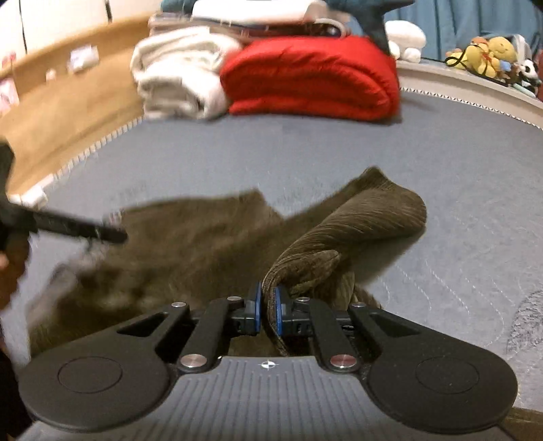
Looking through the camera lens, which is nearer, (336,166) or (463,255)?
(463,255)

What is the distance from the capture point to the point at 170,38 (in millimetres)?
788

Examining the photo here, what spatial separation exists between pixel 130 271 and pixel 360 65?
0.702 metres

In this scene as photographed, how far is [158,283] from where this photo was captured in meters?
0.297

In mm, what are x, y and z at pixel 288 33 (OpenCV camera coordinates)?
(69, -646, 664)

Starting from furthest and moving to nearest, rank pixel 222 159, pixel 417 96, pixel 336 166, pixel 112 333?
pixel 417 96 > pixel 222 159 > pixel 336 166 > pixel 112 333

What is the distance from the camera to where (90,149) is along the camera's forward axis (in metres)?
0.945

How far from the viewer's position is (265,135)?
0.674 m

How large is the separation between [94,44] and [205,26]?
1.904 feet

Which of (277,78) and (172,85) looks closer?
(277,78)

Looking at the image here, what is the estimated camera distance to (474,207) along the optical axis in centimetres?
34.1

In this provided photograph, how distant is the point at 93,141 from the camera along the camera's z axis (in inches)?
37.38

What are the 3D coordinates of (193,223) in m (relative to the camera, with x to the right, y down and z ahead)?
(-0.124, -0.005, 0.404)

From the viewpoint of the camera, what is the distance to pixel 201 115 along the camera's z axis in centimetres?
88.3

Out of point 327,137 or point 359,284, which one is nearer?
point 359,284

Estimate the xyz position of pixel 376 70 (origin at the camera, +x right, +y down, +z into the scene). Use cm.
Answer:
(29.8, -42.8, 55.1)

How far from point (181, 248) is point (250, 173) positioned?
23.7 cm

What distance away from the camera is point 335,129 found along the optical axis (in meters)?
0.650

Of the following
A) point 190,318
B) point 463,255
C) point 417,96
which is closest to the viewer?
point 190,318

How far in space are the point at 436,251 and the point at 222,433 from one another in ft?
1.170

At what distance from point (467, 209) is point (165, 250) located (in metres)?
0.509

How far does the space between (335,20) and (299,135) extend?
44.3cm

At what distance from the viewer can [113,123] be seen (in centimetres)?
99.9
